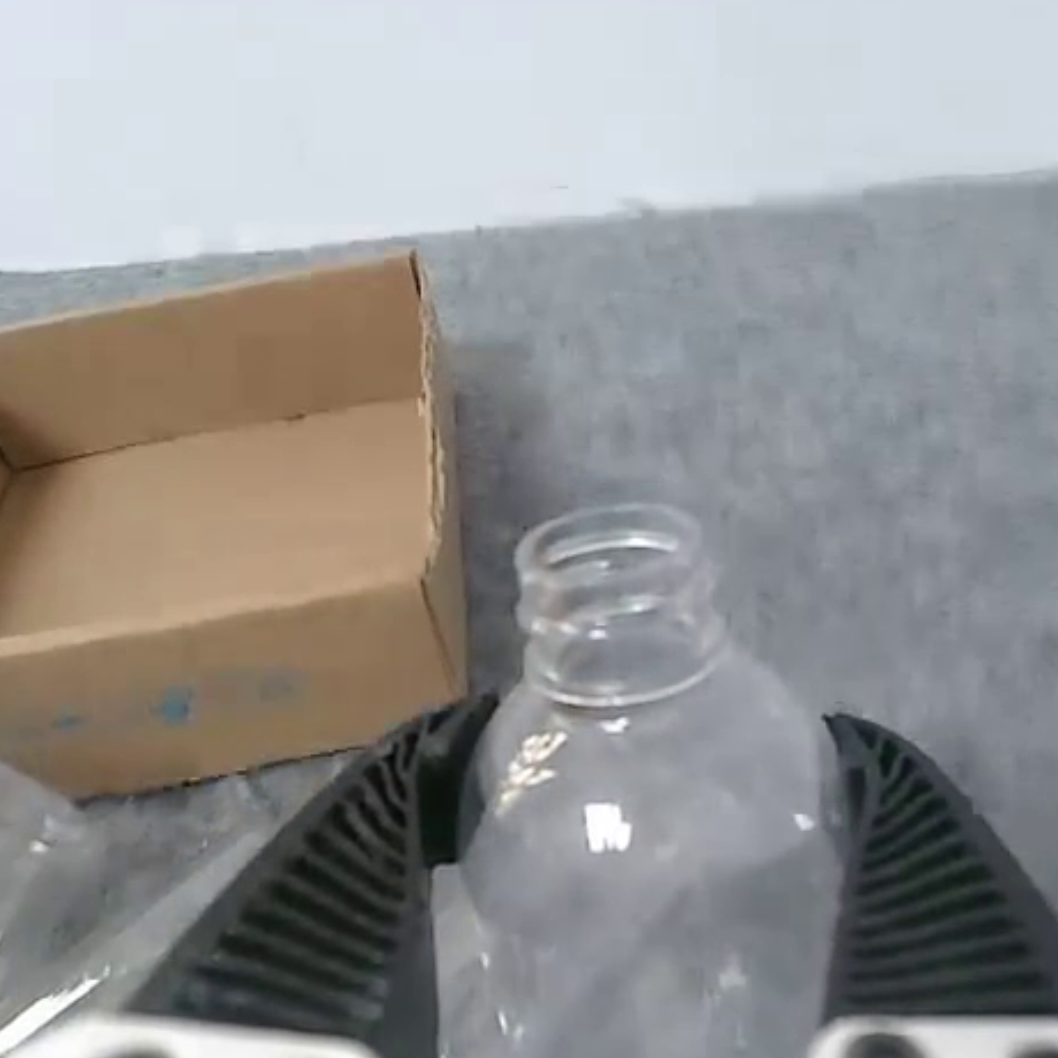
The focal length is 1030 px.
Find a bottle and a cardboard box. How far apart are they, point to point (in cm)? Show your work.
Bottle: at (654, 863), depth ~ 11.0 cm
Cardboard box: at (185, 560), depth ~ 31.3 cm
Gap in the image plane ~ 14.5 cm
Depth gap = 31.3 - 11.0 = 20.3 cm
Total distance = sqrt(gap in the image plane**2 + depth gap**2) = sqrt(14.5**2 + 20.3**2) = 24.9 cm
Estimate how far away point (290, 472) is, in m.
0.338
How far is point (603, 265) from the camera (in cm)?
42.5
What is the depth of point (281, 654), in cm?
22.9
